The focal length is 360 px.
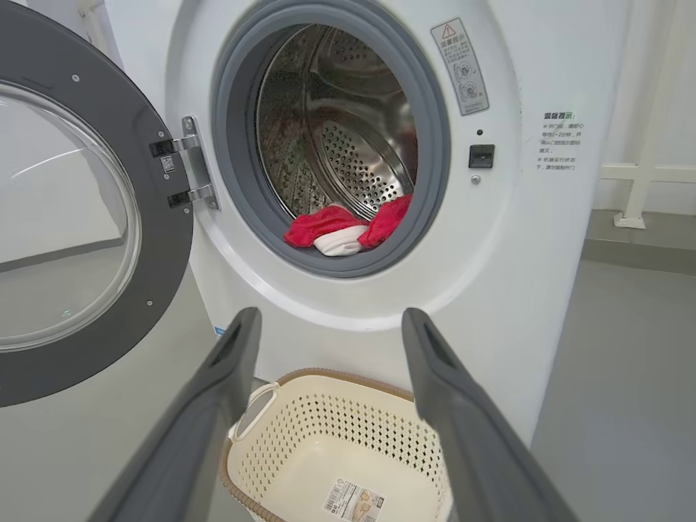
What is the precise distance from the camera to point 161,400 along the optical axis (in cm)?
72.1

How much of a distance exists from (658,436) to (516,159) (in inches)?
21.15

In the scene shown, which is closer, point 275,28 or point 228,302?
point 275,28

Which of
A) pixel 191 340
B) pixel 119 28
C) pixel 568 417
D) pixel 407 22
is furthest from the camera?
pixel 191 340

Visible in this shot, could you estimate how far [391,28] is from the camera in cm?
32.9

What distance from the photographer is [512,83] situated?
304mm

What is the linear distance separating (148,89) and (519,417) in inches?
26.33

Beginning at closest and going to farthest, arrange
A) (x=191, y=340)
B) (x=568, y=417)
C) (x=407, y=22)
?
(x=407, y=22) → (x=568, y=417) → (x=191, y=340)

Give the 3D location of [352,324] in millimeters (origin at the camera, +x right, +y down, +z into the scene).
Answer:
(6, 94, 532)

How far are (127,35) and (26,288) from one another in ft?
1.195

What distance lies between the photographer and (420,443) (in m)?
0.513

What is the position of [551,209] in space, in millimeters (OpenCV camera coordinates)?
(179, -45, 327)

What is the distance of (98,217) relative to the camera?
43.3 centimetres

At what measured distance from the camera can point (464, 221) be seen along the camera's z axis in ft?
1.278

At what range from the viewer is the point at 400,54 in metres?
0.337

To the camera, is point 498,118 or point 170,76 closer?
point 498,118

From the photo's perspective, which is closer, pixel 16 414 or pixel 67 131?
pixel 67 131

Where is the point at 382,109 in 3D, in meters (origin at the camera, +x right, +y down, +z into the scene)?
(0.068, -0.304, 0.718)

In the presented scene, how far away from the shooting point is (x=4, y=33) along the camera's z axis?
32.1 cm

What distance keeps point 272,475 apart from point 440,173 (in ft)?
1.643

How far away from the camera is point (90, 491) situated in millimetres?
555

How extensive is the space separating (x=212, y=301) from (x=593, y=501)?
67.2cm

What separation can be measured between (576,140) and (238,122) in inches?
16.17
